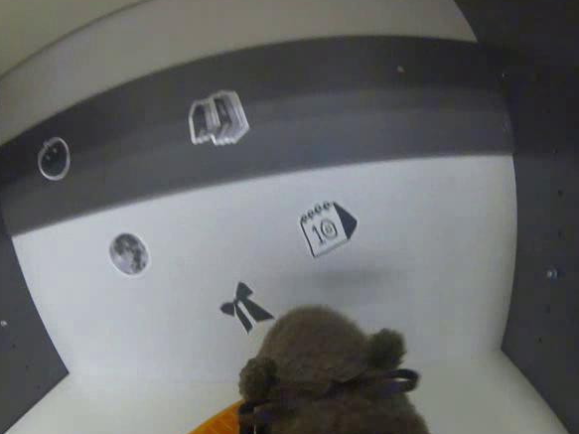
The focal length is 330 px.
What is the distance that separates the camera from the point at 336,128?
0.770ft

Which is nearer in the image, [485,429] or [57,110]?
[485,429]

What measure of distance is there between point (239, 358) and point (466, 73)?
1.154 ft

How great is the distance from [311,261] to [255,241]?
1.85 inches

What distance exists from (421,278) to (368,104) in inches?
6.39

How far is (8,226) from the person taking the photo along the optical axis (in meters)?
0.247

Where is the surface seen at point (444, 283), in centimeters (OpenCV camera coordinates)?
(13.2, 5.8, 24.0)

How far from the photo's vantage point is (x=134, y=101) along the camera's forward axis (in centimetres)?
23.8

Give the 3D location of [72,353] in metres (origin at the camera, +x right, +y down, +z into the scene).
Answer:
(-0.245, 0.162, 0.263)

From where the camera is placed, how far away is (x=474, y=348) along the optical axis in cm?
24.0

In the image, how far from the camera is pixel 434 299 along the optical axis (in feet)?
0.792

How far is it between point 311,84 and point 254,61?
2.03 inches

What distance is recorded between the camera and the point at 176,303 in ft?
0.828

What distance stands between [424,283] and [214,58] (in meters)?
0.274

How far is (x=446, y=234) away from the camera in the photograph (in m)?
0.237

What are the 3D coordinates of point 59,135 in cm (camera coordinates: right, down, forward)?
(-21.8, -10.3, 24.1)

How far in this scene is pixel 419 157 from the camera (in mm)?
233

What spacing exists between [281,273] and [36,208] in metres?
0.258

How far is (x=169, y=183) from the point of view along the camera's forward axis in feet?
0.800

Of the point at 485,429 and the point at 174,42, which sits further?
the point at 174,42
